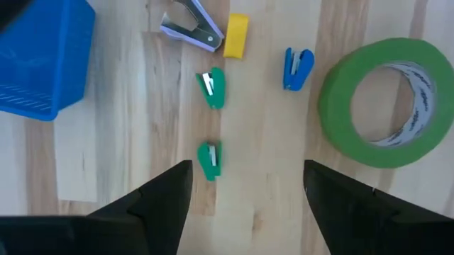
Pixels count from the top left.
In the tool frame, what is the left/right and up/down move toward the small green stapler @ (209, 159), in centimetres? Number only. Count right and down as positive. -2.9, 5.0
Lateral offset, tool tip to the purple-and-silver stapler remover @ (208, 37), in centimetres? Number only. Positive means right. -2.9
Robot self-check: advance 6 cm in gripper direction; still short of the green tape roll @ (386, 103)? yep
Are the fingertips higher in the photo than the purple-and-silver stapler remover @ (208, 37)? nope
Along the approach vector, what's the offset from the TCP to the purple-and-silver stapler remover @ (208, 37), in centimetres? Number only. 13.0
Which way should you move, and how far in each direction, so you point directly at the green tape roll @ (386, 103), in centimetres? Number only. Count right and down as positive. 15.2, -0.1
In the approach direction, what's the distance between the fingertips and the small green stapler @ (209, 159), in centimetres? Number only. 10.7
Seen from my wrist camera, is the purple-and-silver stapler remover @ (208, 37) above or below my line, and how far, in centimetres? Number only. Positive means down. -6.4
